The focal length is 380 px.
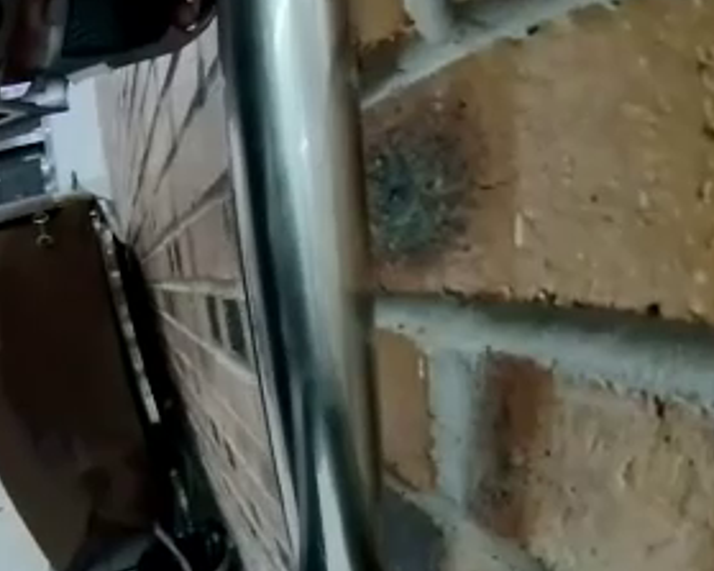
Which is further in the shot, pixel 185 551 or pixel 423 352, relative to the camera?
pixel 185 551

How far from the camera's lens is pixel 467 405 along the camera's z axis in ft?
0.284

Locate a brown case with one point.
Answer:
(39, 375)

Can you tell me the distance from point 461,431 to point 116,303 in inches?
36.20

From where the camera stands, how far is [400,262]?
0.104 m

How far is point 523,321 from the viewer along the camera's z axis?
0.072 metres

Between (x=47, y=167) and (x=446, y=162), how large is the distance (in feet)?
16.700

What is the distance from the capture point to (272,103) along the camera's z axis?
6.6 cm

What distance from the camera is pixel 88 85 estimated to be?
150.95 inches

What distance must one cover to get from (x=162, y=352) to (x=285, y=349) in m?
1.076

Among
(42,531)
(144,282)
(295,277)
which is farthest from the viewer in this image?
(144,282)

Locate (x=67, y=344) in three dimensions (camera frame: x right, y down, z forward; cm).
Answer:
(-59.5, 8.6, 68.7)

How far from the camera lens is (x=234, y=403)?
0.335 m

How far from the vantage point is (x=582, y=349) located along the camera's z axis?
62 mm

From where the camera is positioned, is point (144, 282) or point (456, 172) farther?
point (144, 282)

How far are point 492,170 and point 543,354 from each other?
0.036 m

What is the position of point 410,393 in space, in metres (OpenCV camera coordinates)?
(0.016, 0.030, 0.106)

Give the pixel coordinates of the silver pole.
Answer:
(293, 221)

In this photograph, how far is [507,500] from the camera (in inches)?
3.01
